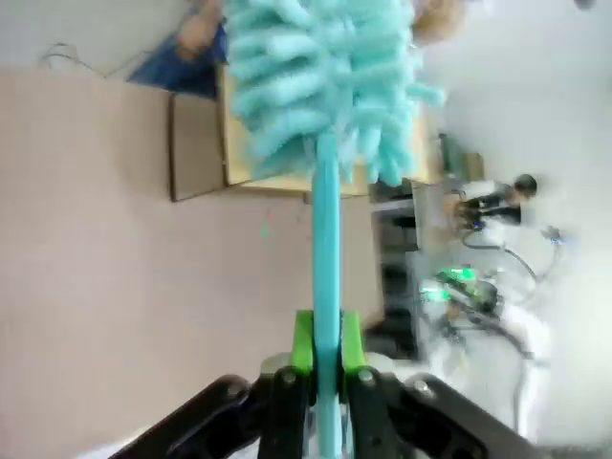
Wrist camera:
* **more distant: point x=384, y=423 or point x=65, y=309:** point x=65, y=309
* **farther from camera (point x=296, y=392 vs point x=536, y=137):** point x=536, y=137
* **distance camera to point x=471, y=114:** 125 inches
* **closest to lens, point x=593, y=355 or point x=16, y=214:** point x=16, y=214
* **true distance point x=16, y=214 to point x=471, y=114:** 147 inches
